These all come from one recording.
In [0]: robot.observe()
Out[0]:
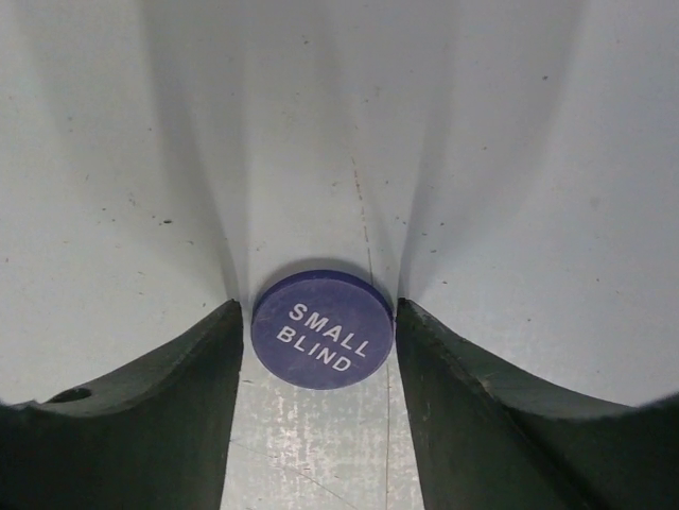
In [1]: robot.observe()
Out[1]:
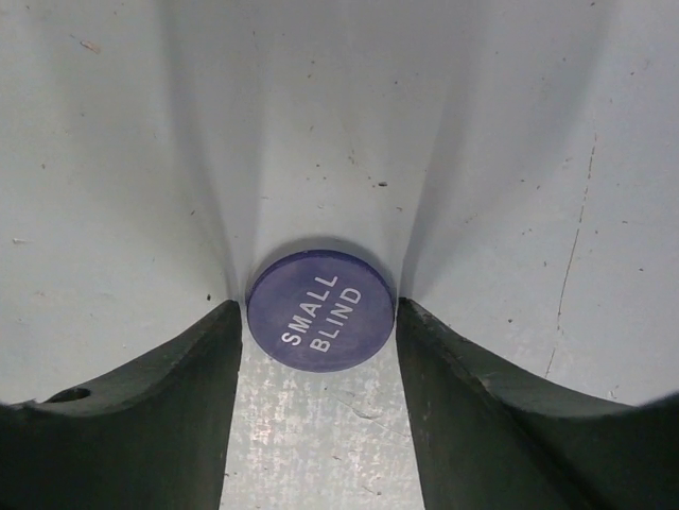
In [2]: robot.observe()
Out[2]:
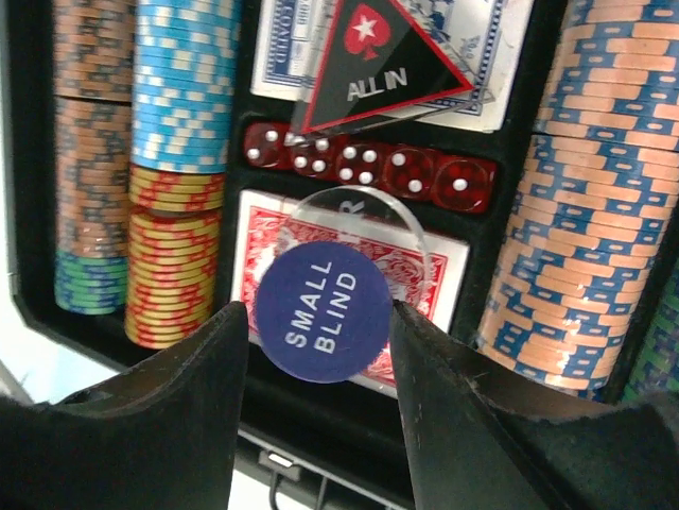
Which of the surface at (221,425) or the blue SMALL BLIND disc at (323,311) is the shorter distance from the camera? surface at (221,425)
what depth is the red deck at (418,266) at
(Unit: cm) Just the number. 15.7
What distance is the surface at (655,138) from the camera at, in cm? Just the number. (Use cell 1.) 12.4
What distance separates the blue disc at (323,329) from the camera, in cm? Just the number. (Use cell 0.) 14.8
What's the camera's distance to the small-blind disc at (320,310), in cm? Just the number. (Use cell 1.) 14.6
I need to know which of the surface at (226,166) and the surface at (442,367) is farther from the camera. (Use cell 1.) surface at (226,166)
